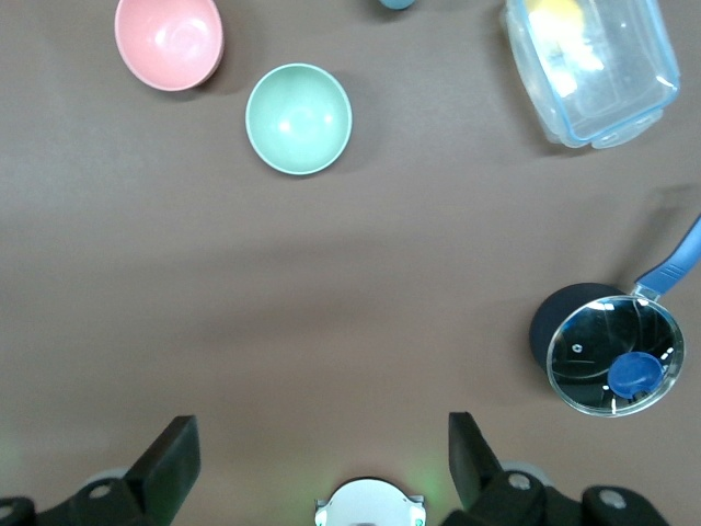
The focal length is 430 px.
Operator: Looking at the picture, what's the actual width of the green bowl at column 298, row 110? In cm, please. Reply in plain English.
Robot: The green bowl at column 298, row 110 has a width of 13.7 cm.
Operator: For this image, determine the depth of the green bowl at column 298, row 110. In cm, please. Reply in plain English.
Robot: The distance from the camera to the green bowl at column 298, row 110 comes out to 57.7 cm.
